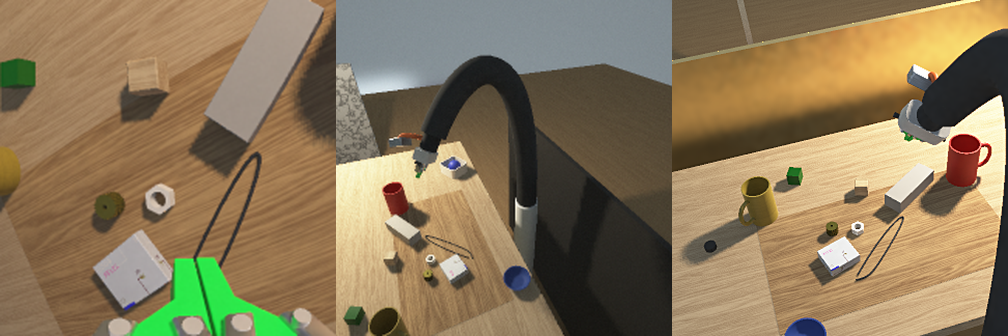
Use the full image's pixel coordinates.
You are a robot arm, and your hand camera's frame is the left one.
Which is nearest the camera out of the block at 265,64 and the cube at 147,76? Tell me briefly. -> The nearer one is the block.
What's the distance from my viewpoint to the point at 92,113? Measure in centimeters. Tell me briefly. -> Around 38.7 cm.
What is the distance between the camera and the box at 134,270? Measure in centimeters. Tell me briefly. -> Roughly 36.1 cm.
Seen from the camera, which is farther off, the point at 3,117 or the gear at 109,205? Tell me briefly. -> That would be the point at 3,117.
